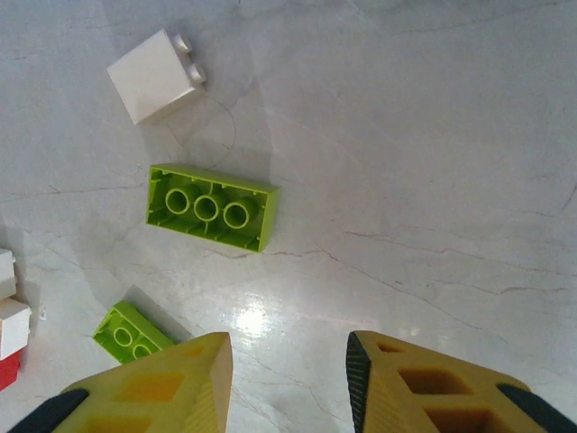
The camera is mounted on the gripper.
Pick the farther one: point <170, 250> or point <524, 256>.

point <170, 250>

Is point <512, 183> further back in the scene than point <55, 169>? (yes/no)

no

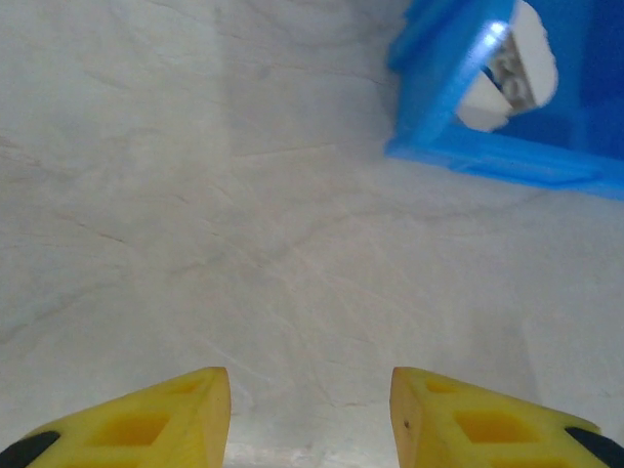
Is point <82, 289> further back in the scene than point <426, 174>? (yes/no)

no

